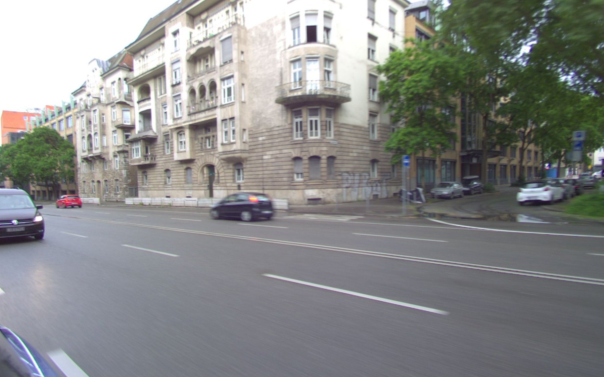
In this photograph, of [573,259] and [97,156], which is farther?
[97,156]

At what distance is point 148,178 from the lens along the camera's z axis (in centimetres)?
3942

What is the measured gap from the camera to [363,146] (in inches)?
1081

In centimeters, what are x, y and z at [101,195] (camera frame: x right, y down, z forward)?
(-3047, 105, 4911)

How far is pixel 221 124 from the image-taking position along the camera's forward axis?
28.7 meters

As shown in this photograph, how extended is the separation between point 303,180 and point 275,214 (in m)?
9.62

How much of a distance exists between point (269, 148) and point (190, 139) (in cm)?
1080

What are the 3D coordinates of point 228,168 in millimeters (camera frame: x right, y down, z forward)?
(-6654, -1803, 29690)

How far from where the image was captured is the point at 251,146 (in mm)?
27747

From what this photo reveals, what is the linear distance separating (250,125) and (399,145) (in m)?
12.1

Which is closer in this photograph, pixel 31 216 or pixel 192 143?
pixel 31 216

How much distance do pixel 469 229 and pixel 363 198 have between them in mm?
15458

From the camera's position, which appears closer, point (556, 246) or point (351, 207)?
point (556, 246)

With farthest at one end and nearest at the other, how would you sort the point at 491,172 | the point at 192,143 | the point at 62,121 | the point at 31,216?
the point at 62,121 → the point at 491,172 → the point at 192,143 → the point at 31,216

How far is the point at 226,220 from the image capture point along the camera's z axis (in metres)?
17.4

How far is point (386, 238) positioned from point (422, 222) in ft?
18.4

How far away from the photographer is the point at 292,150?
24787 millimetres

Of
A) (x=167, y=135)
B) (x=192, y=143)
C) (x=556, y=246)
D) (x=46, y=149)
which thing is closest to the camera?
(x=556, y=246)

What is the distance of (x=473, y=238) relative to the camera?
9.73 meters

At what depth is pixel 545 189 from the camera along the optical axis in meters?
20.0

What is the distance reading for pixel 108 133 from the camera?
4679cm

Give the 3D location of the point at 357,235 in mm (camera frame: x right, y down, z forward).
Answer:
(1809, 1492, 10822)

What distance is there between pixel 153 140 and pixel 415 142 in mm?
29651
